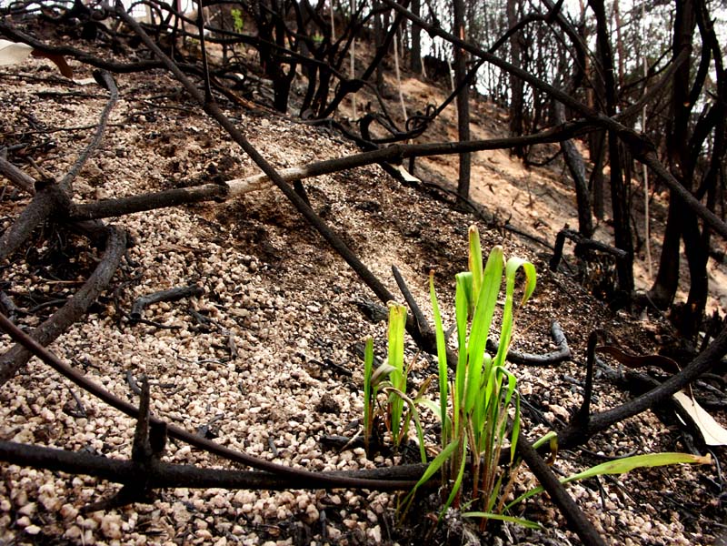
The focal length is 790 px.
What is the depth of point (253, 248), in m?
0.992
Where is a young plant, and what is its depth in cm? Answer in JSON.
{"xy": [487, 392], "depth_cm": 62.0}
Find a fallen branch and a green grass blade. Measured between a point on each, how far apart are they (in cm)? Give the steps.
Fallen branch: pixel (543, 358), depth ~ 92.8 cm
Green grass blade: pixel (623, 469), depth ~ 62.8 cm
Gap in the image plane ~ 5.6 cm
Depth gap = 92.8 - 62.8 = 30.0 cm
Straight-line distance = sqrt(gap in the image plane**2 + depth gap**2) = sqrt(5.6**2 + 30.0**2) = 30.5 cm
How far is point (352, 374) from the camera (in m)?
0.827
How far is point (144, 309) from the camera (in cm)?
83.7
